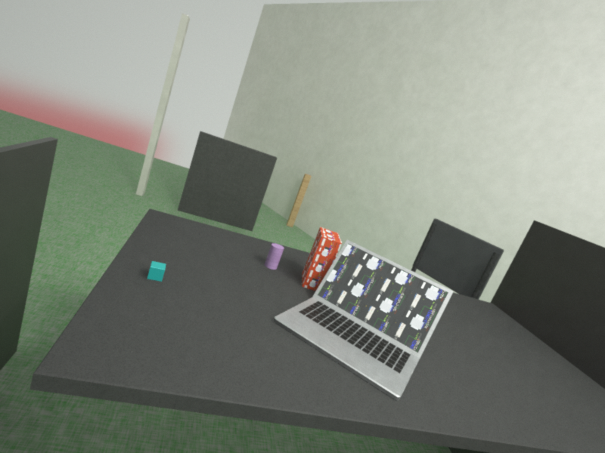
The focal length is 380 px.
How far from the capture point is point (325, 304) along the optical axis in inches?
39.56

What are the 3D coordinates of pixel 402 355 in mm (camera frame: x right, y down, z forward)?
(233, 302, 883)

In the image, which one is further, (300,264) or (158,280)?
(300,264)

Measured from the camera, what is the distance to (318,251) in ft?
3.50

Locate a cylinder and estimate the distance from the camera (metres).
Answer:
(274, 256), 1.128 metres

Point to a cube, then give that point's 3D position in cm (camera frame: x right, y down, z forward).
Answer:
[156, 271], at (-31.9, 9.9, 83.1)

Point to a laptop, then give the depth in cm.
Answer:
(370, 317), 96.8 cm

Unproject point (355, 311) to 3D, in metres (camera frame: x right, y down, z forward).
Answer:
(0.136, 0.220, 0.983)

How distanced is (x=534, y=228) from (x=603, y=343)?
51.4 cm

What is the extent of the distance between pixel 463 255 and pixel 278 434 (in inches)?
52.21

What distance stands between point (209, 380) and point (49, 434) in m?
0.85

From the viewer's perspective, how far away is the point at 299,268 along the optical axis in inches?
48.43

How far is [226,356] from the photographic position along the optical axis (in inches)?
26.59

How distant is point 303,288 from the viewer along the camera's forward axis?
1.08 meters

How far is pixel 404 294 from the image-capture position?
972 millimetres

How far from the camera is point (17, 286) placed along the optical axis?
118.7cm

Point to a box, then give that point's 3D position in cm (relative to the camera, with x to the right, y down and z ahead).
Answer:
(321, 258), at (5.2, 9.1, 107.3)

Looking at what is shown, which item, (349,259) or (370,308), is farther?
(349,259)

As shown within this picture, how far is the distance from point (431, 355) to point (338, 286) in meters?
0.29

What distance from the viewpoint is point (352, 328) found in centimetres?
93.1

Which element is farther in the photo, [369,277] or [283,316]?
[369,277]
